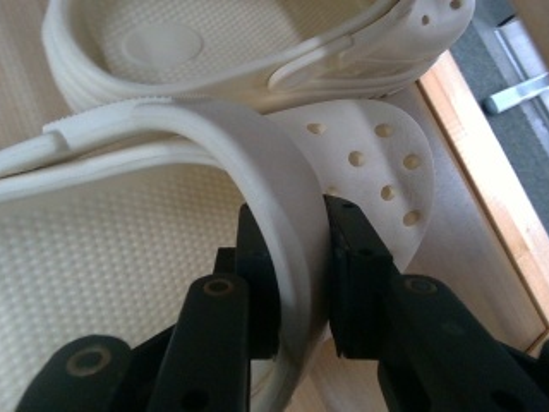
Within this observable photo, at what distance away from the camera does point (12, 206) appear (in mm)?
130

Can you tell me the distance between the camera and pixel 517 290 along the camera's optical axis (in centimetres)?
28.6

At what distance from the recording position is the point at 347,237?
0.09 meters

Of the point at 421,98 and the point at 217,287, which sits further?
the point at 421,98

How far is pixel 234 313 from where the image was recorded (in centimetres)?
6.6

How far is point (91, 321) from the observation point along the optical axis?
0.498 ft

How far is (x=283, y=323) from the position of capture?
8.1cm

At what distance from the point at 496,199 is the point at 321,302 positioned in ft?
0.87

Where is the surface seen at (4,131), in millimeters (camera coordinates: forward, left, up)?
(180, 134, 37)

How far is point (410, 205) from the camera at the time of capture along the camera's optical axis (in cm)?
19.6

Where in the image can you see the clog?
(280, 187)

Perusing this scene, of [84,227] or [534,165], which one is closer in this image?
[84,227]

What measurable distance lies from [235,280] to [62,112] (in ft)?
0.55

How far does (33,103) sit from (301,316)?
185mm

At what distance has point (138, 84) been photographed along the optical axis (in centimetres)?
14.6

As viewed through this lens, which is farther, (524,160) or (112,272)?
(524,160)

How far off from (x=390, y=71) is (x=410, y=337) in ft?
0.66

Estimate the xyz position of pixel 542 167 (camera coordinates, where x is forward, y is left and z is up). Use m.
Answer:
(1.028, -0.732, 0.105)
